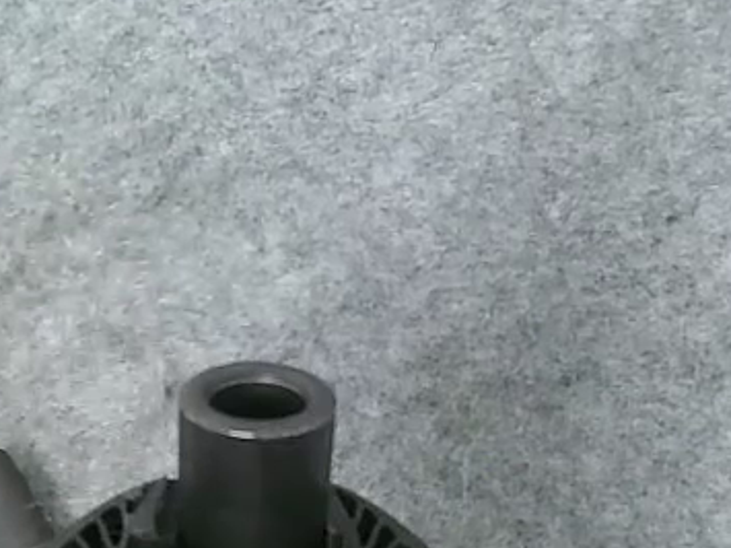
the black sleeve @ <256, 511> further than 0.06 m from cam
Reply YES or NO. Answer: YES
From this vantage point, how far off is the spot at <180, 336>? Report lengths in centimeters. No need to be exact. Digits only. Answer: 27
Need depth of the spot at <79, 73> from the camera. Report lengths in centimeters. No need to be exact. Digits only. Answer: 33
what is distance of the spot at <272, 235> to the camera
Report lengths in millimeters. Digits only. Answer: 281
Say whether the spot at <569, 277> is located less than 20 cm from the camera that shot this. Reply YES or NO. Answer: NO
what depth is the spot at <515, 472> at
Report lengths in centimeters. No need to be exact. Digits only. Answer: 23
